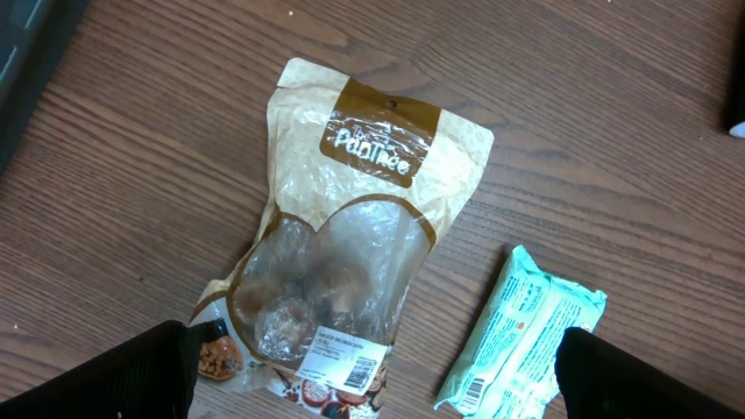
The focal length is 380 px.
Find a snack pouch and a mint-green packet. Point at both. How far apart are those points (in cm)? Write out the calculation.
Snack pouch: pixel (378, 157), depth ≈ 25.2 cm
Mint-green packet: pixel (501, 385), depth ≈ 26.3 cm
Gap in the image plane ≈ 17.9 cm
Depth gap = 26.3 - 25.2 = 1.1 cm
Straight-line distance = √(gap in the image plane² + depth gap²) = √(17.9² + 1.1²) = 17.9 cm
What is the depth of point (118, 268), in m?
0.260
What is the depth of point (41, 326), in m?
0.257
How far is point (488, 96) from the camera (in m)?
0.279
